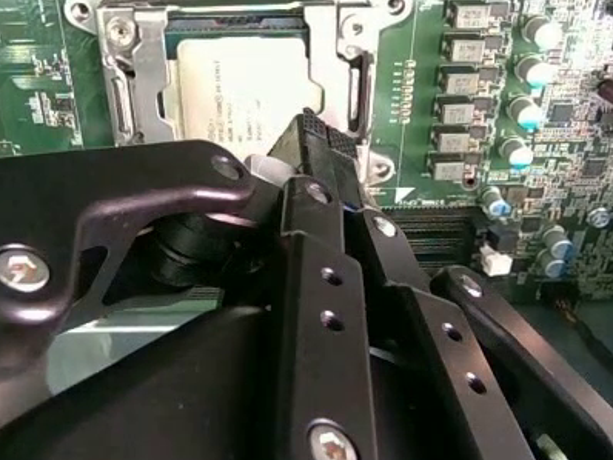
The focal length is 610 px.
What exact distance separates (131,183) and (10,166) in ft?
0.06

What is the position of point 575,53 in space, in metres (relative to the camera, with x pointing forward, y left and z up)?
(0.192, -0.084, 0.056)

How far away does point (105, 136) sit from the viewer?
7.75 inches

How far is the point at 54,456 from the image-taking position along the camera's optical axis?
0.199ft

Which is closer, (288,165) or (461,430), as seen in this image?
(461,430)

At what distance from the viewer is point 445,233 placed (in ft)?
0.74

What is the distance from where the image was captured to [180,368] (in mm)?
78

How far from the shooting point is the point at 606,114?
20.4 centimetres

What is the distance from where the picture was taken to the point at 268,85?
18.3 cm

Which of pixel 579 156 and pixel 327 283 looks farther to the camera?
pixel 579 156

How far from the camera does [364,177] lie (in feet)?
0.68

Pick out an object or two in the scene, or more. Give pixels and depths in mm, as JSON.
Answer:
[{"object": "chip", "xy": [237, 93], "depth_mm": 183}]

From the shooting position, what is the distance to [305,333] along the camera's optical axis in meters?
0.08

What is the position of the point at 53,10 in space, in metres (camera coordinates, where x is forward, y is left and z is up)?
(0.172, 0.075, 0.065)

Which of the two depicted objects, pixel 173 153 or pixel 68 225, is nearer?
pixel 68 225

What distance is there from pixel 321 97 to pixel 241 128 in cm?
2.7

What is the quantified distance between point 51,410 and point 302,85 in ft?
0.45

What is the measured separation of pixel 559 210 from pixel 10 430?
205 mm
